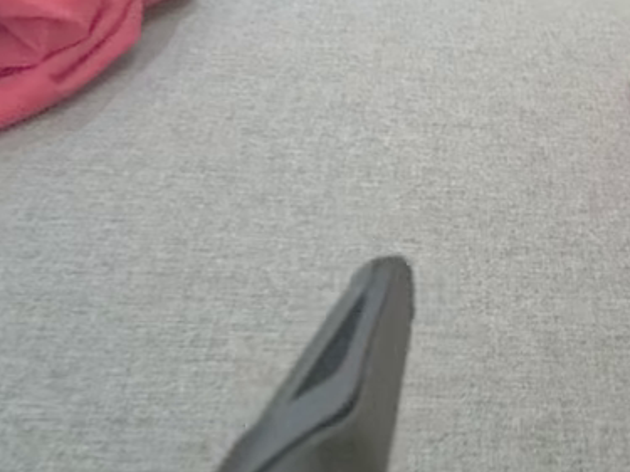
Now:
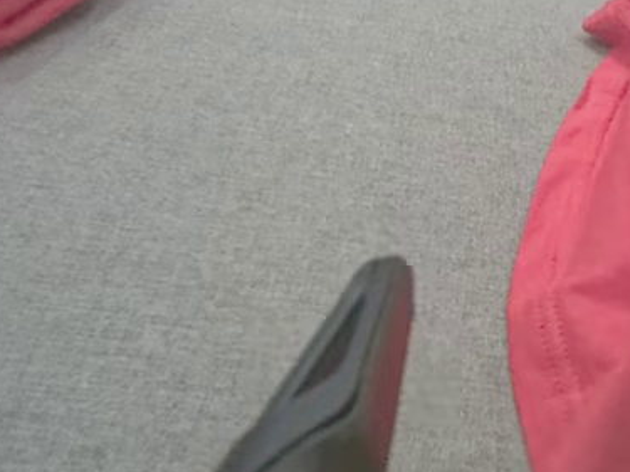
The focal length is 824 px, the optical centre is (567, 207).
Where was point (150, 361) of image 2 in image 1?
[237, 364]
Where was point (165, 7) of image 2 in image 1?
[201, 49]
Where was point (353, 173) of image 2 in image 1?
[397, 181]
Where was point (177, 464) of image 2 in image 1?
hidden
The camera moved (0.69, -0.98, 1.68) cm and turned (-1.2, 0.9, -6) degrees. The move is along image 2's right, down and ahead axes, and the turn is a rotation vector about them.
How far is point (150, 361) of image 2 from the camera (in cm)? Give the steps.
Same point in image 1: (237, 364)
Lens distortion: small
With the camera's turn undone = (237, 364) rotated by (1.2, -0.9, 6) degrees = (209, 311)
Disparity in x = 209 − 150 = 59 px
Pixels from centre = 209 − 567 = -358 px
Depth = (focal length × move right − pixels from centre × move ahead) / disparity = (824 × 0.69 − (-358) × 1.68) / 59 = (568.56 − (-601.44)) / 59 = 1170 / 59 = 19.8 cm
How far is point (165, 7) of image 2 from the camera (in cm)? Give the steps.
Same point in image 1: (201, 49)
Lens distortion: small
With the camera's turn undone = (201, 49) rotated by (1.2, -0.9, 6) degrees = (203, -9)
Disparity in x = 203 − 165 = 38 px
Pixels from centre = 203 − 567 = -364 px
Depth = (focal length × move right − pixels from centre × move ahead) / disparity = (824 × 0.69 − (-364) × 1.68) / 38 = (568.56 − (-611.52)) / 38 = 1180.08 / 38 = 31.1 cm
